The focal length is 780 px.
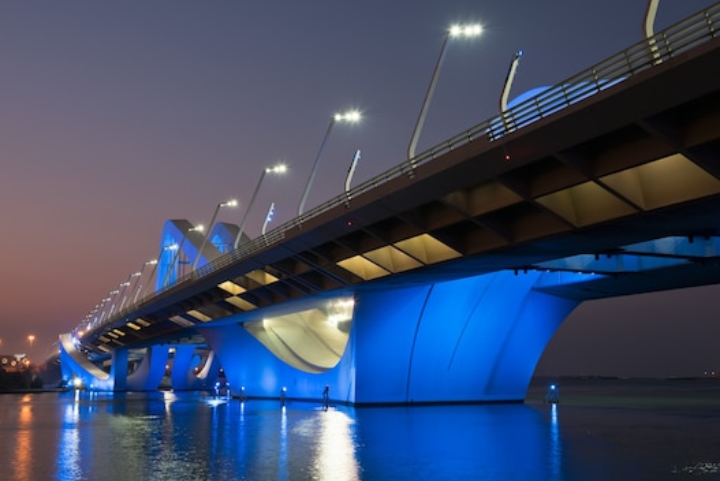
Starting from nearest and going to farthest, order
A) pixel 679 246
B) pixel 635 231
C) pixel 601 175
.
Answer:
pixel 601 175 < pixel 635 231 < pixel 679 246

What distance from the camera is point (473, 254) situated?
32.4 metres

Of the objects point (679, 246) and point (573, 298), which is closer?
point (679, 246)

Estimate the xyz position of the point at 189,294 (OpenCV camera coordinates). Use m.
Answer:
(-14.00, 4.43, 63.93)

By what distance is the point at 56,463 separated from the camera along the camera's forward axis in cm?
1864

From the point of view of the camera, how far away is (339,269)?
42935 mm

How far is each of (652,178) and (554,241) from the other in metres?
6.02

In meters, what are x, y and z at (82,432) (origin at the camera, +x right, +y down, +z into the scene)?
(-10.54, 7.30, 29.72)

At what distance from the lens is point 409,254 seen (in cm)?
3590

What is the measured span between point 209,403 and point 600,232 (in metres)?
42.3

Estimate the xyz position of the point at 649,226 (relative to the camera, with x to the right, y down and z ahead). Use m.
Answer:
(9.71, -0.48, 25.86)

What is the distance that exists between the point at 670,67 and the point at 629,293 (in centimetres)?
3967

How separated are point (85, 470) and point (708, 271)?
3758cm

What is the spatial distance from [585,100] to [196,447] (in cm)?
1462

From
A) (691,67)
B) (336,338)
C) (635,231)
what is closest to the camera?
(691,67)

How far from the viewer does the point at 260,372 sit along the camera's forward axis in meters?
71.9

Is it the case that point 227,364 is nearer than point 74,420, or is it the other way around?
point 74,420

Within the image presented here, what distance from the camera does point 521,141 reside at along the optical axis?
23.3 metres

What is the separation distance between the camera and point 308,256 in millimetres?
43593

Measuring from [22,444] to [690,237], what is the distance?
27.8 meters

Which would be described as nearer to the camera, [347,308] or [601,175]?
[601,175]

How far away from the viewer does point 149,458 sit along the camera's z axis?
64.8 feet

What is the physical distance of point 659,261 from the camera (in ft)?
142
